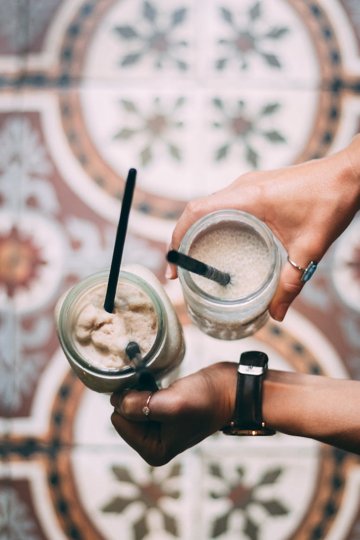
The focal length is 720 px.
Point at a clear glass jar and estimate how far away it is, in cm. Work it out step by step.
Location: (153, 358)
Edge pixels: (57, 334), (182, 330)
Apparent span = √((182 − 57)² + (334 − 330)²) = 125 px
True span ≈ 8.1 cm
Depth = focal length × true span ÷ apparent span = 720 × 8.1 ÷ 125 = 46.7 cm
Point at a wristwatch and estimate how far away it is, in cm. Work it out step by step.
Location: (250, 397)
Edge pixels: (246, 435), (254, 350)
Apparent span = √((254 − 246)² + (435 − 350)²) = 85 px
True span ≈ 6.4 cm
Depth = focal length × true span ÷ apparent span = 720 × 6.4 ÷ 85 = 54.2 cm
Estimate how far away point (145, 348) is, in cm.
47.0
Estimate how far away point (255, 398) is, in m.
0.549
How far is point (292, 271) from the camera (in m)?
0.539
